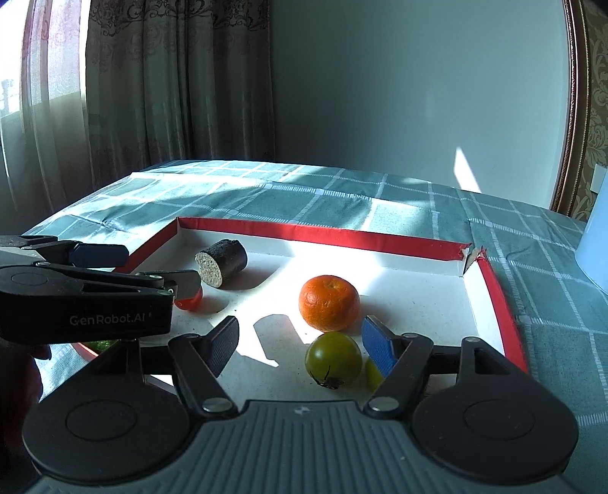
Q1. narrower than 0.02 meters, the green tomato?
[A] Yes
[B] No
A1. B

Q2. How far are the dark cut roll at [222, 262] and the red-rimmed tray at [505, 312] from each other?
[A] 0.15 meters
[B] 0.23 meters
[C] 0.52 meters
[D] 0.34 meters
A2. B

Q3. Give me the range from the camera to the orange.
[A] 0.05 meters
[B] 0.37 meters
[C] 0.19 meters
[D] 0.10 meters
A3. C

